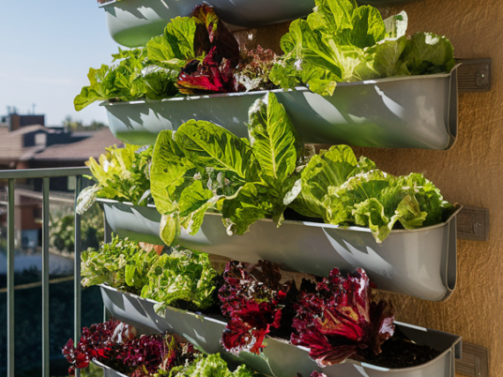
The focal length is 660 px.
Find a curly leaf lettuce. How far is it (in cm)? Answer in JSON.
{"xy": [355, 47], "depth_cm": 121.4}
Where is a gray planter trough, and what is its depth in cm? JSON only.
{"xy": [318, 248], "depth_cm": 128.2}
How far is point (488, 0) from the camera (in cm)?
130.5
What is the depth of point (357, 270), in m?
1.211
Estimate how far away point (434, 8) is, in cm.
139.5
